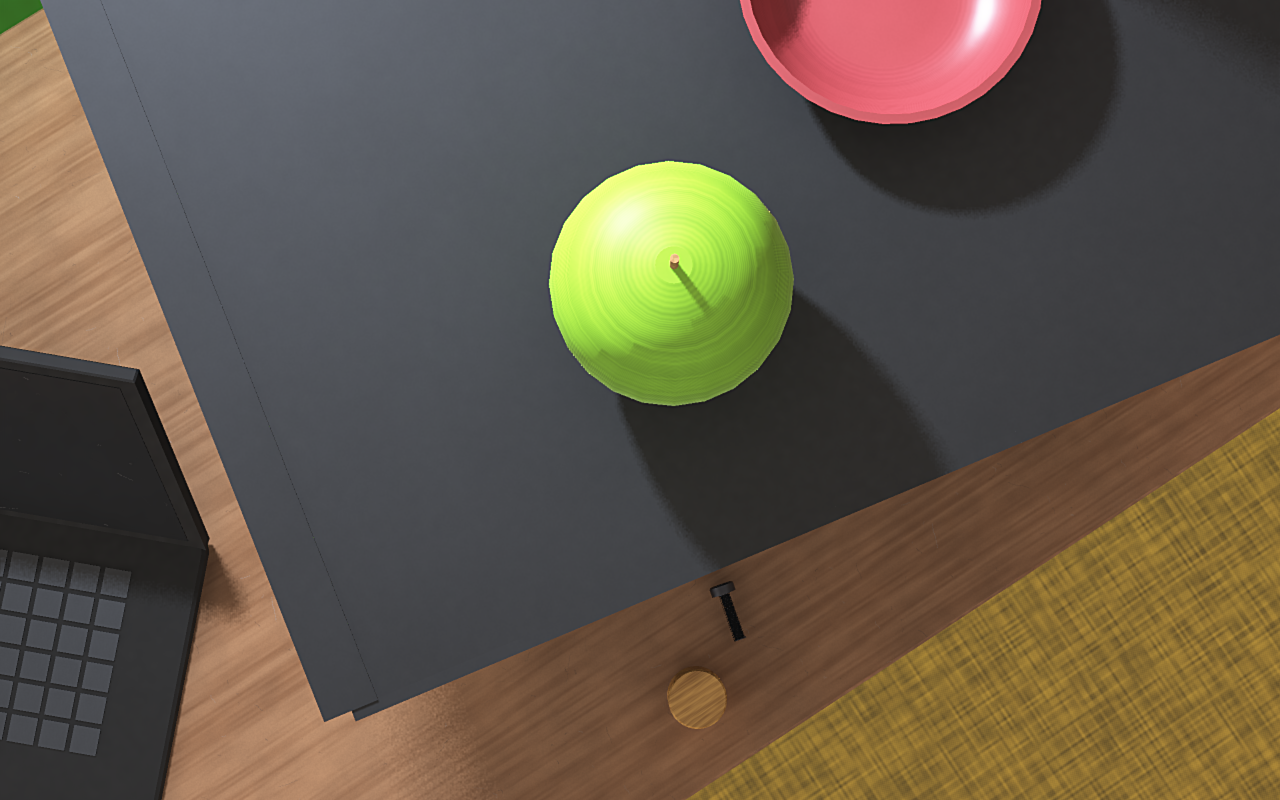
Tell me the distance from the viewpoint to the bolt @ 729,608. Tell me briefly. Estimated at 38.8 in.
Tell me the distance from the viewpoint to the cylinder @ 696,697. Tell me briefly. Estimated at 38.0 in.
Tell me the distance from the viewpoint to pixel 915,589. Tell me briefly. Estimated at 39.3 in.
